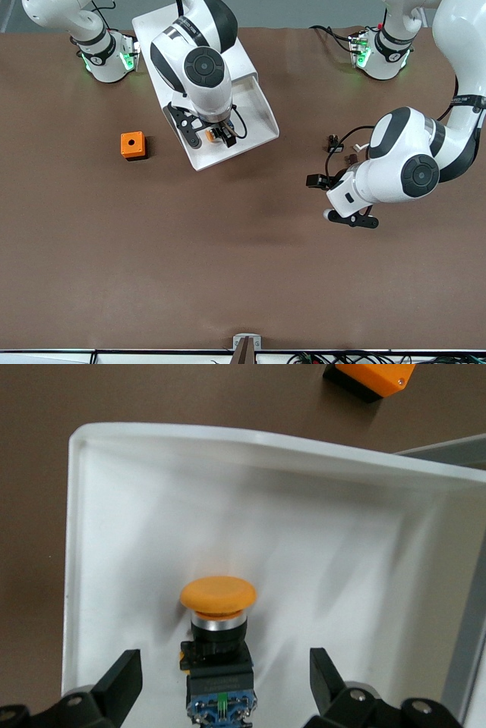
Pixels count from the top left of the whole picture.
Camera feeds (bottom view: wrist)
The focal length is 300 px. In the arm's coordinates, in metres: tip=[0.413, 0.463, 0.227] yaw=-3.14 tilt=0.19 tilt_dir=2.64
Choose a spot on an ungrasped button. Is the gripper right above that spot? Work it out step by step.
Ungrasped button: at (218, 621)
Spot straight below the gripper: (225, 654)
Offset right in the image: about -0.005 m
Offset up in the image: about 0.028 m
Image right, in the arm's axes = (cos(yaw), sin(yaw)) = (cos(-3.14), sin(-3.14)) = (-1.000, -0.002)
Image up, in the arm's axes = (-sin(yaw), cos(yaw)) = (0.002, -1.000)
Move = offset right * image right + offset up * image up = -0.005 * (-1.000, -0.002) + 0.028 * (0.002, -1.000) = (0.005, -0.028) m
Goal = tip + move = (0.413, 0.463) + (0.005, -0.028) = (0.418, 0.435) m
Distance to move = sqrt(0.005^2 + (-0.028)^2) = 0.028 m
Lined up (within 0.02 m)? 0.028 >= 0.02, so no
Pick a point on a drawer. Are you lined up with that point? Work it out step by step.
Drawer: at (115, 516)
Spot straight below the gripper: (225, 654)
Offset right in the image: about -0.054 m
Offset up in the image: about 0.078 m
Image right, in the arm's axes = (cos(yaw), sin(yaw)) = (cos(-3.14), sin(-3.14)) = (-1.000, -0.002)
Image up, in the arm's axes = (-sin(yaw), cos(yaw)) = (0.002, -1.000)
Move = offset right * image right + offset up * image up = -0.054 * (-1.000, -0.002) + 0.078 * (0.002, -1.000) = (0.054, -0.078) m
Goal = tip + move = (0.413, 0.463) + (0.054, -0.078) = (0.467, 0.385) m
Distance to move = sqrt(0.054^2 + (-0.078)^2) = 0.095 m
Lined up (within 0.02 m)? 0.095 >= 0.02, so no
